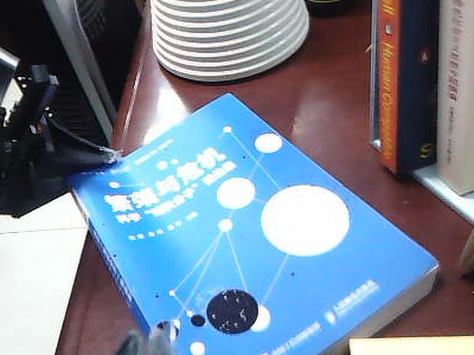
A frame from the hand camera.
Give me the side offset to the book at (229, 240), measured from the fingertips.
Answer: right: 3.1 cm
How far must the jaws travel forward to reach the level of the book at (229, 240)?
Answer: around 21.2 cm
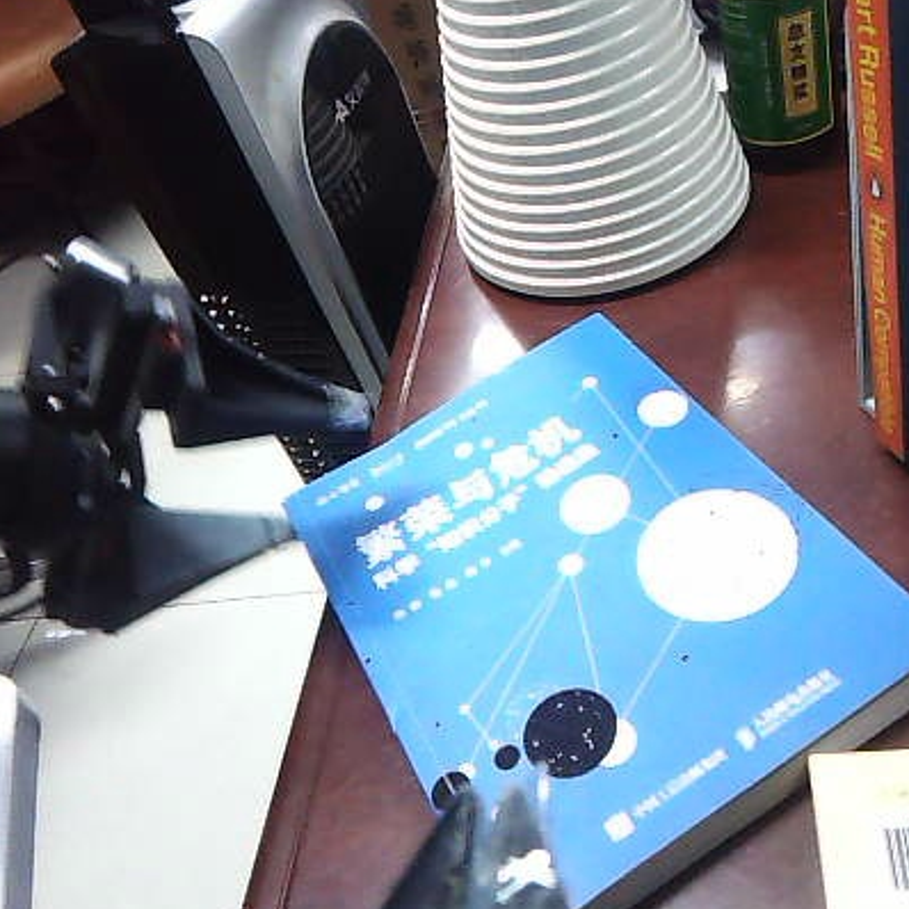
Give me the side offset to the book at (581, 592), measured from the fingertips.
Answer: right: 0.5 cm
How far must the jaws travel forward to reach the level of the book at (581, 592)?
Answer: around 23.7 cm
